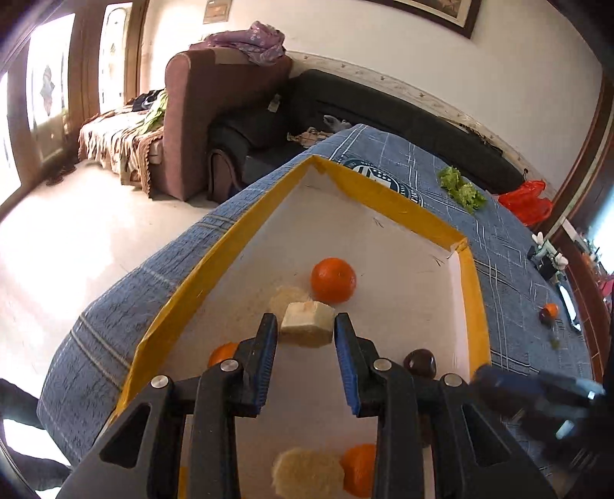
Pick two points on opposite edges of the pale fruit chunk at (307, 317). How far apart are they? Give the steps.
Actual size ≈ 2.4 cm
Endpoints: (304, 346), (309, 301)
Apparent size = √((309 - 304)² + (346 - 301)²) = 45 px
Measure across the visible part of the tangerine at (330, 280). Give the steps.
Actual size ≈ 3.5 cm
Endpoints: (310, 280), (355, 280)
Apparent size = 355 - 310 = 45 px
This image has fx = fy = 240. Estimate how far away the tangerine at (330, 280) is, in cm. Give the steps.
Depth = focal length · actual size / apparent size = 240 · 3.5 / 45 = 18.7 cm
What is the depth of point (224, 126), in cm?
104.7
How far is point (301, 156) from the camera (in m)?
0.36
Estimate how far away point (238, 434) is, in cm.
10.5
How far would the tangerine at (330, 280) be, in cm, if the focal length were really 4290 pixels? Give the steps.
Depth = focal length · actual size / apparent size = 4290 · 3.5 / 45 = 333.7 cm
